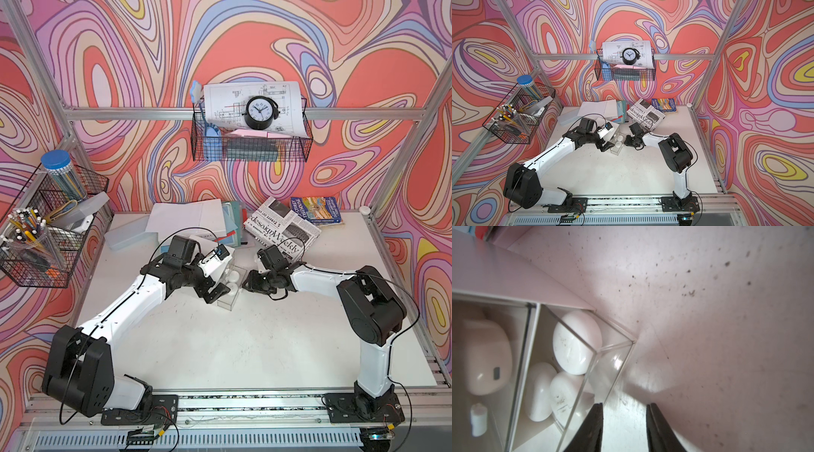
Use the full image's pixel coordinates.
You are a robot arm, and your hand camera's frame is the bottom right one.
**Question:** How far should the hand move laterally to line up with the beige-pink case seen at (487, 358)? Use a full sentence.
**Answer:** The lateral move that lines the hand up with the beige-pink case seen at (487, 358) is 8.6 centimetres left.

